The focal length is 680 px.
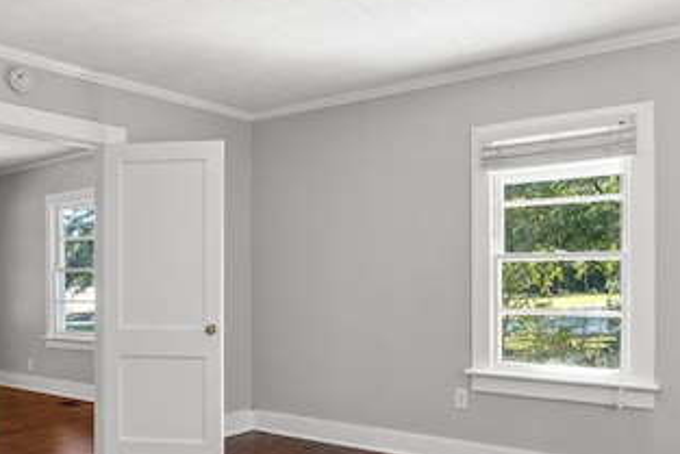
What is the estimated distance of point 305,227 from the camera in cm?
514

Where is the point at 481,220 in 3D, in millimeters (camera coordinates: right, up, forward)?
(892, 30, 4266)

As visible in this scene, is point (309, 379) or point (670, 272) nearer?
point (670, 272)

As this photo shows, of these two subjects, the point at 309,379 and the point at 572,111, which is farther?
the point at 309,379

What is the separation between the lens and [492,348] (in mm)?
4192

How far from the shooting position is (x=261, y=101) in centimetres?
516

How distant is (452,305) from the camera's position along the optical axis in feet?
14.4

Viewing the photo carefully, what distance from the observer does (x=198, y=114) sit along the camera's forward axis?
5.16 metres

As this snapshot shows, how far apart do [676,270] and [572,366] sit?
813 millimetres

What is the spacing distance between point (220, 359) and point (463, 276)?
1639mm

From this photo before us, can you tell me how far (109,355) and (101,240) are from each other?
0.75 m

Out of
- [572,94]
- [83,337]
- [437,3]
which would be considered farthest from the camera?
[83,337]

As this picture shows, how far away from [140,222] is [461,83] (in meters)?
2.26

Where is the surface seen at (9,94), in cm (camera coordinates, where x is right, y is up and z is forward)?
(-188, 74, 401)

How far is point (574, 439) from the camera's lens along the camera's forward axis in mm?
3784

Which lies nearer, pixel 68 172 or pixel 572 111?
pixel 572 111

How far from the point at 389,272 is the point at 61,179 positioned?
435 cm

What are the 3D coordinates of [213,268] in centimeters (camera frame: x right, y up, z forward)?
(-80, -27, 433)

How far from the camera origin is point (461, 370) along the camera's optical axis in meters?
4.30

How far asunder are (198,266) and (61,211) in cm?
379

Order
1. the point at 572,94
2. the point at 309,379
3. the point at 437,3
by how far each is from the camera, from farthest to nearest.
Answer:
the point at 309,379, the point at 572,94, the point at 437,3

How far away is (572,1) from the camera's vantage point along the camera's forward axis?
332 centimetres

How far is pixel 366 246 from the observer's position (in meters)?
4.82
